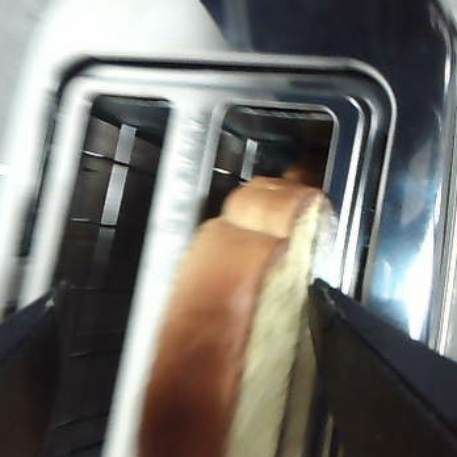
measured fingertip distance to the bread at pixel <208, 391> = 1.3 cm
